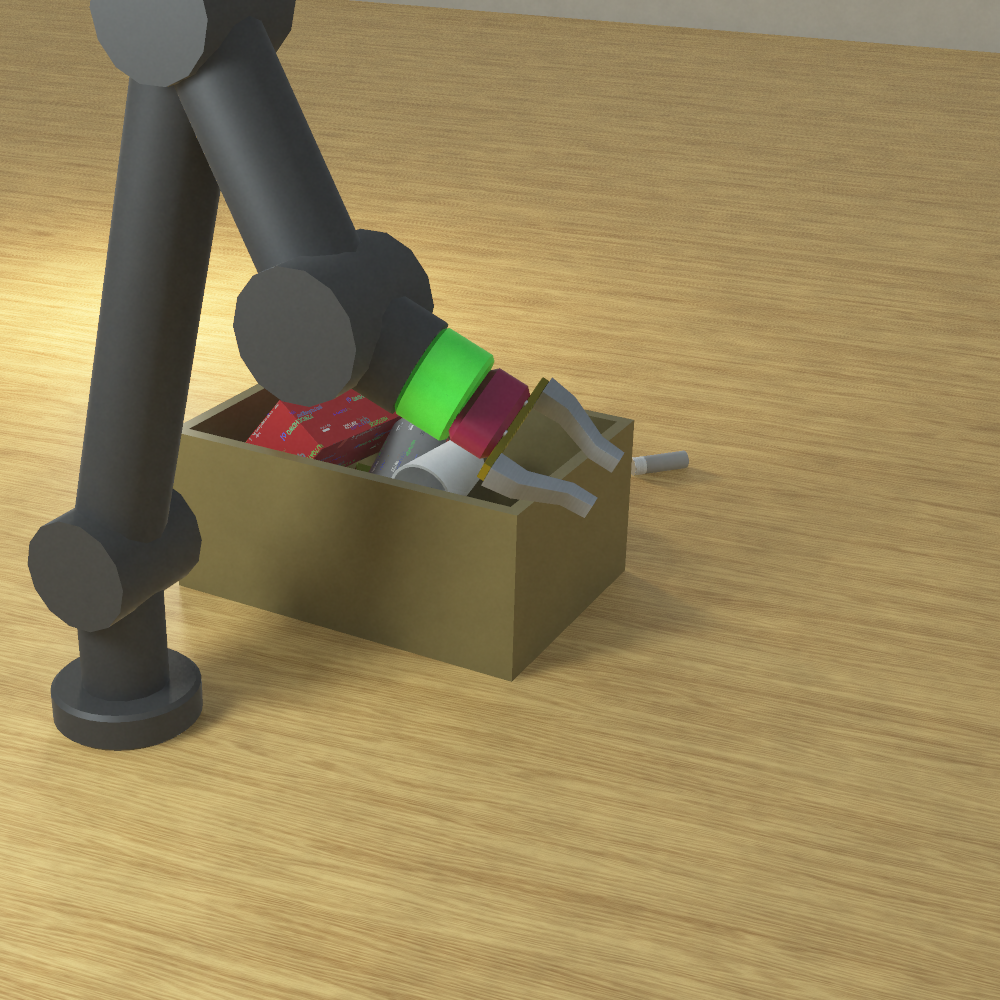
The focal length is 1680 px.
How far is the spot at pixel (852, 835) to the spot at pixel (972, 447)? [m] Return JSON.
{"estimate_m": 0.87}
I need to know: is the spot at pixel (501, 609) nearer the camera than the battery located at (659, 462) is? Return JSON.
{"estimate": true}
Any idea how far the battery located at (659, 462) is from the spot at pixel (451, 486)? [m] Return JSON.
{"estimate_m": 0.44}
Compute the depth of the spot at pixel (375, 929) in camera coordinates. [m] Return JSON.
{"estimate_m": 1.23}
Find the distance between the spot at pixel (580, 191) and the camera. [m] Return JSON.
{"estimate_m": 3.18}
